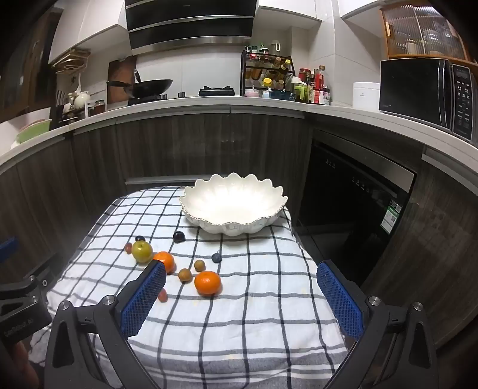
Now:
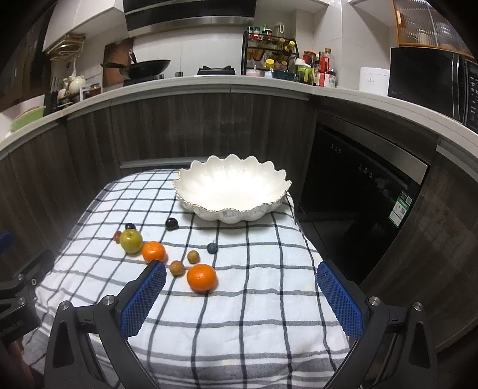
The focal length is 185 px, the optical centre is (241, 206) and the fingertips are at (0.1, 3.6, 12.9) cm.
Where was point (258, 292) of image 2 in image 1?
[258, 295]
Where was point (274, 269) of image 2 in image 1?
[272, 275]
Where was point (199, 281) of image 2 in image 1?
[205, 285]
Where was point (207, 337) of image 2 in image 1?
[212, 334]
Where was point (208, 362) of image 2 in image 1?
[213, 357]
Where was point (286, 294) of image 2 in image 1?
[283, 297]
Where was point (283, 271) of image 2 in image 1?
[281, 277]
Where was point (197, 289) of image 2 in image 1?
[203, 293]
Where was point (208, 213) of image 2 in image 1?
[213, 226]
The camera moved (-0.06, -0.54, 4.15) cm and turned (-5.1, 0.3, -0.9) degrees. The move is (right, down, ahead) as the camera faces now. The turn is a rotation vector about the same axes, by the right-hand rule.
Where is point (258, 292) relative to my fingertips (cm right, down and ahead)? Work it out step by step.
Same point in image 1: (258, 295)
Lens distortion: too large to triangulate
Estimated depth ≈ 26.6 cm
Right of the camera ≈ 2.6 cm
Down from the camera ≈ 13.6 cm
From the fingertips = (right, down, depth) − fingertips = (2.6, 13.6, 26.6) − (0.1, 3.6, 12.9) = (2.5, 10.0, 13.7) cm
Between the fingers? no
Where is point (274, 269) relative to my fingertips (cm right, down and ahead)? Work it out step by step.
Same point in image 1: (272, 275)
Lens distortion: too large to triangulate
Estimated depth ≈ 30.5 cm
Right of the camera ≈ 5.7 cm
Down from the camera ≈ 11.0 cm
From the fingertips = (right, down, depth) − fingertips = (5.7, 11.0, 30.5) − (0.1, 3.6, 12.9) = (5.6, 7.4, 17.6) cm
Between the fingers? no
